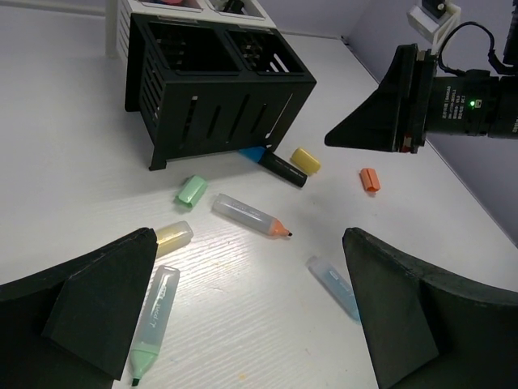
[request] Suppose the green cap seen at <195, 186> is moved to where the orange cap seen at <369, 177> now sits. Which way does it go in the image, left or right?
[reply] Right.
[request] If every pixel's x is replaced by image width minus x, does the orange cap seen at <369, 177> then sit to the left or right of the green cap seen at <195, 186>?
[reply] Left.
